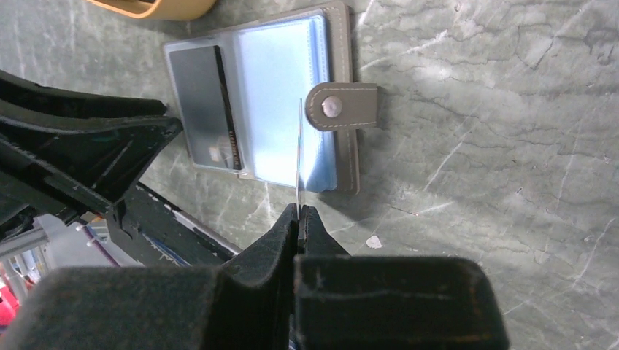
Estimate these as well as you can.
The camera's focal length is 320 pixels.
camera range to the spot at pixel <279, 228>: 10.9 centimetres
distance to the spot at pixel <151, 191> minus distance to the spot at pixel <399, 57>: 18.6 centimetres
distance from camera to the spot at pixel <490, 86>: 13.5 centimetres
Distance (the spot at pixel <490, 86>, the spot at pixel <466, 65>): 1.4 centimetres
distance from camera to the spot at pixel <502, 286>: 16.0 centimetres
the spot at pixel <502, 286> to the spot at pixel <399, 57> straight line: 12.6 centimetres
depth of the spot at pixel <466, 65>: 13.8 centimetres
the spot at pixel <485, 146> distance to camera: 14.4 centimetres
